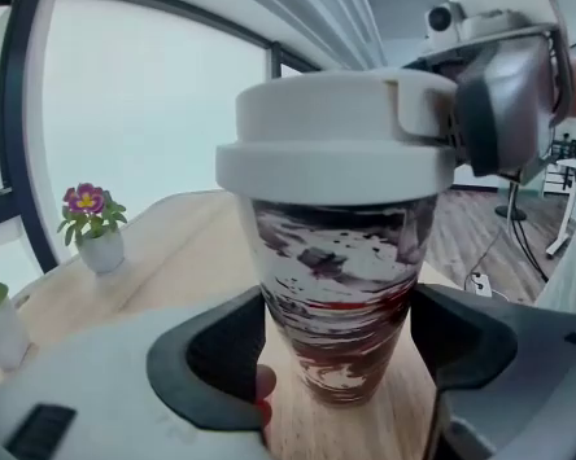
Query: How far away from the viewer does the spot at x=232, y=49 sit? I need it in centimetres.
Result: Roughly 108.2 cm.
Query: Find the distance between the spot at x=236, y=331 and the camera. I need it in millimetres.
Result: I'd estimate 91 mm.
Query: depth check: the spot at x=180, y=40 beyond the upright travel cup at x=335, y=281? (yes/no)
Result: yes
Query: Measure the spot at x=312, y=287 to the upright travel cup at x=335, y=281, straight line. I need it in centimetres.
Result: I get 0.9 cm.
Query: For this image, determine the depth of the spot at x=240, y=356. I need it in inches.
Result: Roughly 3.7 in from the viewpoint.
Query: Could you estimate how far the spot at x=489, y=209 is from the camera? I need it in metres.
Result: About 1.625 m from the camera.
